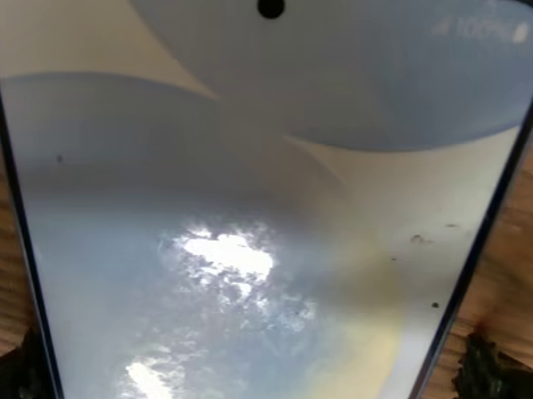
- tool-frame planar fingertip move to the phone at pixel [266, 126]: 0.2 cm right; 5.6 cm up
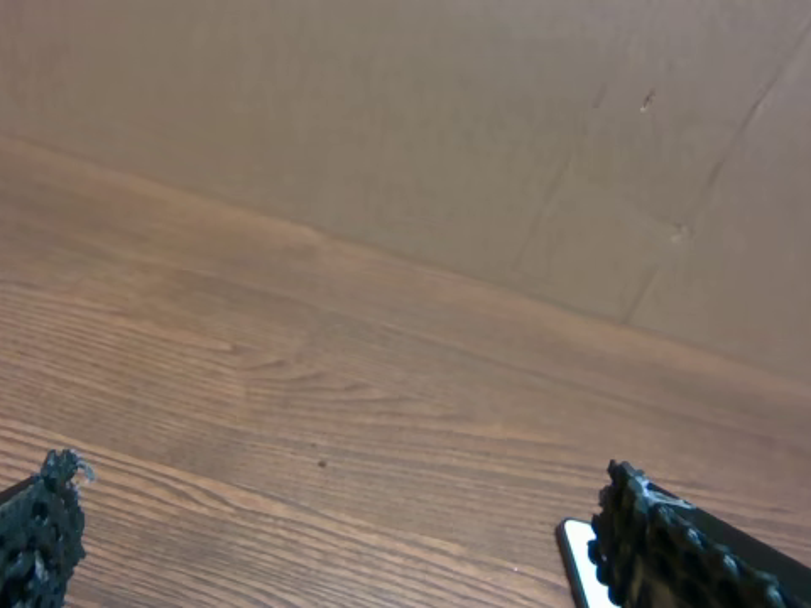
- tool-frame planar fingertip move to the phone at pixel [575, 532]: 13.9 cm right; 19.6 cm down
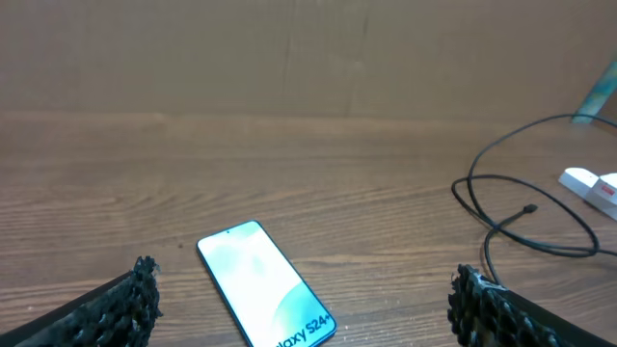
- tool-frame planar fingertip move to the phone at pixel [281, 314]: 2.4 cm left; 16.5 cm down
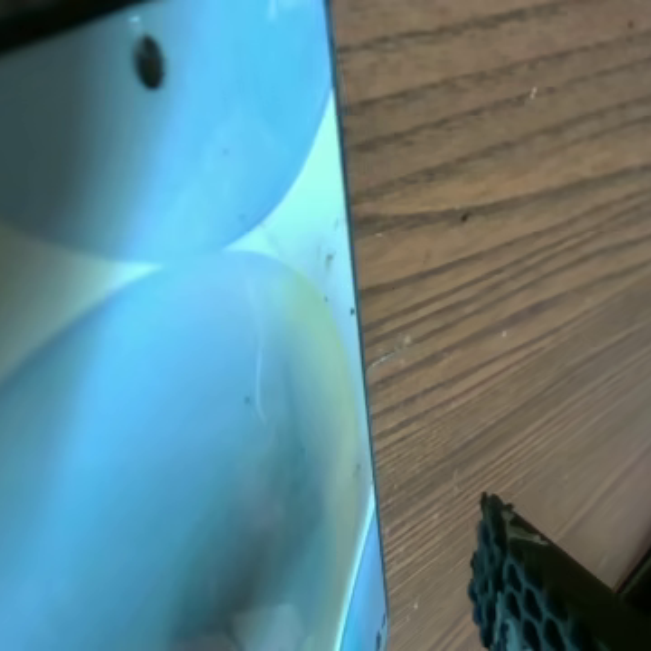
- tool-frame planar fingertip move to the phone at pixel [66, 460]: 2.9 cm left; 3.0 cm up
